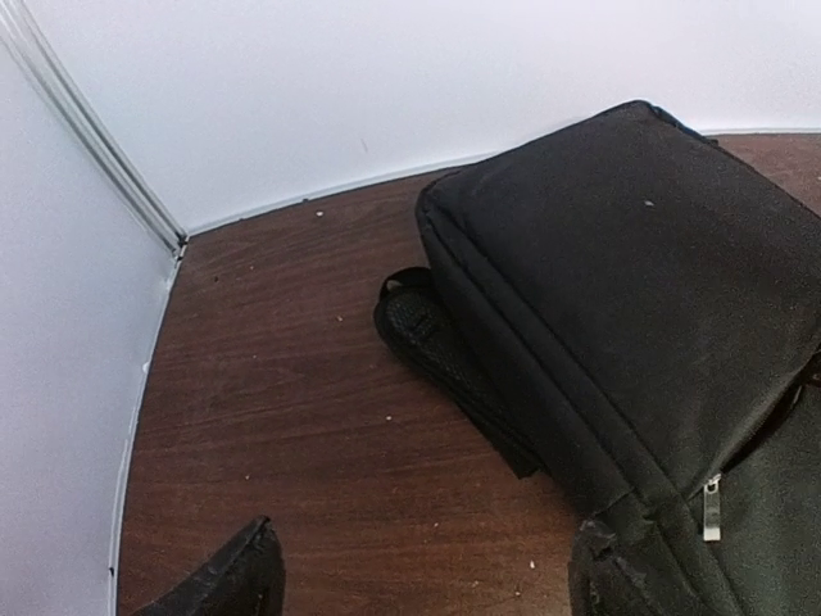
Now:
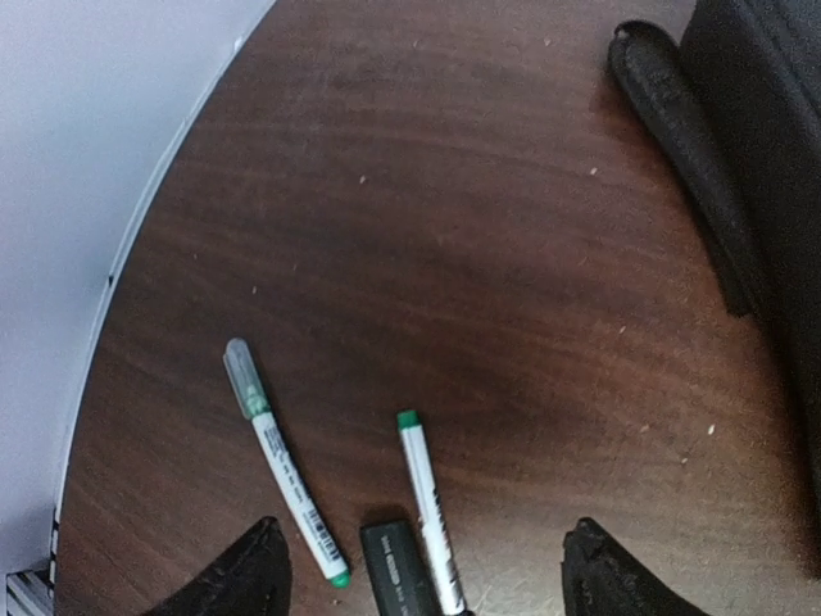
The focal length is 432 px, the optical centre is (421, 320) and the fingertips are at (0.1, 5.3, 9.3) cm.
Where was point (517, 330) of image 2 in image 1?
[366, 550]
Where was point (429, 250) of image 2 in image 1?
[299, 514]
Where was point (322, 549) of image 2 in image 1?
out of view
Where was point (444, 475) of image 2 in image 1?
out of view
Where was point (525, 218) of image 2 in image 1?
[351, 473]
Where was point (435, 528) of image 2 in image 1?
out of view
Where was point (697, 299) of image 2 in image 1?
[489, 478]
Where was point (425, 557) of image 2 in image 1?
out of view
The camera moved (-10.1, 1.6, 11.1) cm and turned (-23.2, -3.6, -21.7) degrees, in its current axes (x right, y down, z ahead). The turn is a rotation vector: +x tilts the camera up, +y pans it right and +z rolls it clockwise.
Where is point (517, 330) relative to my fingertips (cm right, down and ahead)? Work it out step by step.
Match in image 1: (366, 550)
Lens distortion: too large to triangulate
Depth ≈ 20.5 cm
Right of the camera = (x − centre x) × depth ÷ focal length = (517 − 421) × 20.5 ÷ 432 = 4.6 cm
Down from the camera = (y − centre y) × depth ÷ focal length = (330 − 320) × 20.5 ÷ 432 = 0.5 cm
Offset = (right, down, depth) − fingertips = (4.6, 0.5, 20.5) − (0.1, 5.3, 9.3) = (4.5, -4.8, 11.2) cm
If I closed now, would that point be between the fingertips? no
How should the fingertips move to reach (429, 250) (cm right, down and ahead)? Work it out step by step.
Match in image 1: (299, 514)
Lens distortion: too large to triangulate
Depth ≈ 21.9 cm
Right of the camera = (x − centre x) × depth ÷ focal length = (429 − 421) × 21.9 ÷ 432 = 0.4 cm
Down from the camera = (y − centre y) × depth ÷ focal length = (250 − 320) × 21.9 ÷ 432 = -3.5 cm
Offset = (right, down, depth) − fingertips = (0.4, -3.5, 21.9) − (0.1, 5.3, 9.3) = (0.3, -8.8, 12.6) cm
If I closed now, would that point be between the fingertips? no
